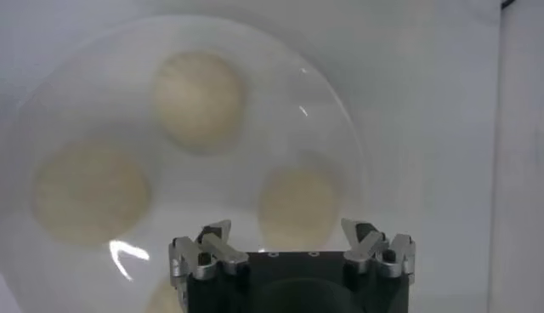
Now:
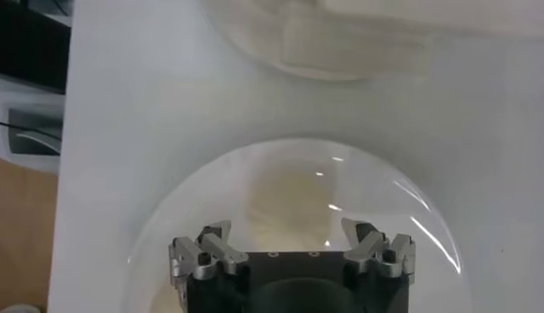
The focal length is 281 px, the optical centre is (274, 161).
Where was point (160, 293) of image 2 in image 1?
[52, 173]
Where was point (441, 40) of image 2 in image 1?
out of view
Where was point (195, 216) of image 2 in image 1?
[95, 90]
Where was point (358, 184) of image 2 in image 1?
[267, 72]
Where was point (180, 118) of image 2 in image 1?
out of view
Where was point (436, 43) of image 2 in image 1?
out of view
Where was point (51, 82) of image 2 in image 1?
out of view
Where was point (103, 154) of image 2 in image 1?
out of view
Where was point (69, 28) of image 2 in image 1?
out of view
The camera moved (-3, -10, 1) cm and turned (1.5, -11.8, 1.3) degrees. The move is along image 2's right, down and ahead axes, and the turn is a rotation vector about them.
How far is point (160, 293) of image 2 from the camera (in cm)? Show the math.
In image 1: (52, 173)
Lens distortion: small
Corrected for the turn = (52, 173) rotated by (-1.5, 11.8, -1.3) degrees = (134, 182)
Disparity in y = 182 - 293 = -111 px
Pixels from centre = 182 - 161 = 21 px
Depth = (focal length * move down - pixels from centre * move ahead) / disparity = (281 * (-10) - 21 * 1) / (-111) = (-2810 - 21) / (-111) = -2831 / (-111) = 25.5 cm
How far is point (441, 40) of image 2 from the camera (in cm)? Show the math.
In image 1: out of view, so can't triangulate
Depth ≈ 28.1 cm
